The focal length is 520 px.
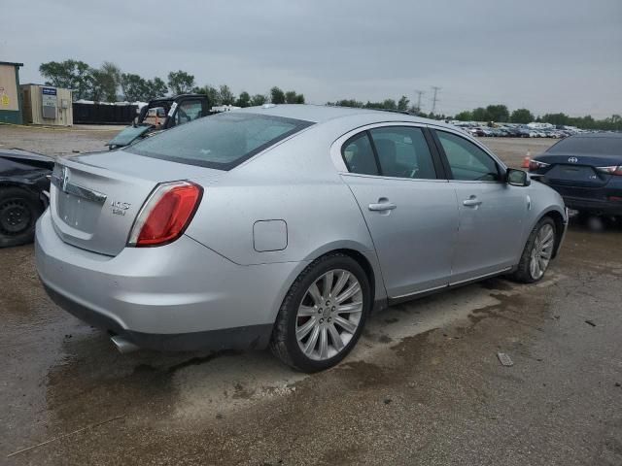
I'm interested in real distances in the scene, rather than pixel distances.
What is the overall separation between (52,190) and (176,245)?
1.28m

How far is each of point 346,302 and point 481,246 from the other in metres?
1.53

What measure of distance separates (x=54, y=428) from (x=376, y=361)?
1.87 meters

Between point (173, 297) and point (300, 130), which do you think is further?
point (300, 130)

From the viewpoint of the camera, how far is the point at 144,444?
244 centimetres

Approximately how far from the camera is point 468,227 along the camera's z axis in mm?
3969

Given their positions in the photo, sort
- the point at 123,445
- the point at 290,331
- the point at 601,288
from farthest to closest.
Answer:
1. the point at 601,288
2. the point at 290,331
3. the point at 123,445

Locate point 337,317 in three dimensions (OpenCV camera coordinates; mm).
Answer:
(164, 523, 3182)

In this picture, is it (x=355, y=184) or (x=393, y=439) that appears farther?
(x=355, y=184)

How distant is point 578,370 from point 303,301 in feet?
6.28

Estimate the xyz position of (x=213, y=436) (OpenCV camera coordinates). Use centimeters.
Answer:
(-48, 99, 252)

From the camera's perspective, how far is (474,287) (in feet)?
16.4

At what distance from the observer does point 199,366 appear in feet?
10.4

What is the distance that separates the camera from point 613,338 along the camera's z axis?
3961mm

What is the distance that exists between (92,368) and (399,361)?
1.91 meters

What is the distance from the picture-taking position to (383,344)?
363 centimetres

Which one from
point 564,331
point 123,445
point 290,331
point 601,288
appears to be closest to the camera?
point 123,445

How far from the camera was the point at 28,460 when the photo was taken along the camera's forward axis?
2.29 metres

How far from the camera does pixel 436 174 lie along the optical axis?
12.6 feet

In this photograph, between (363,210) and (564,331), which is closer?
(363,210)

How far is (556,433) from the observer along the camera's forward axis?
268cm

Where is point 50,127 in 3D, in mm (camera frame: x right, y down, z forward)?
(-16367, -6614, 32469)

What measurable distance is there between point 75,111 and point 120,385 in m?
43.8
